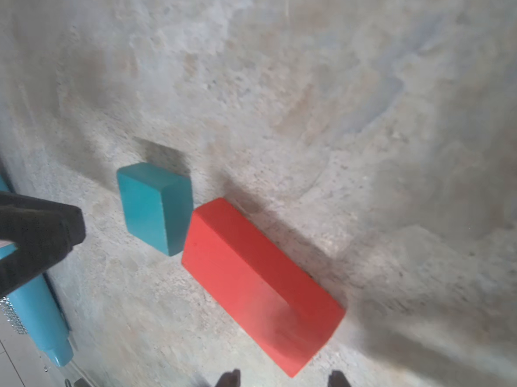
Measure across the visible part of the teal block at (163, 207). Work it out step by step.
Physical span: about 3.1 cm
Endpoints: (124, 214), (193, 203)
Span in pixels = sqrt((193 - 124)^2 + (214 - 203)^2) = 70 px
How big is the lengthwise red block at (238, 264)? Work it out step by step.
Physical span: about 6.1 cm
Endpoints: (191, 218), (321, 347)
Span in pixels = sqrt((321 - 191)^2 + (347 - 218)^2) = 183 px
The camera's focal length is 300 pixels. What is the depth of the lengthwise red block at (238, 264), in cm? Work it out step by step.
Depth = focal length * physical span / span in pixels = 300 * 6.1 / 183 = 10.0 cm
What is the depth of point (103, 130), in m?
0.162
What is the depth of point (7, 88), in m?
0.225
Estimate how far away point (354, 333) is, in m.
0.108
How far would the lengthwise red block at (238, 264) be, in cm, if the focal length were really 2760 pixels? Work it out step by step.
Depth = focal length * physical span / span in pixels = 2760 * 6.1 / 183 = 92.0 cm
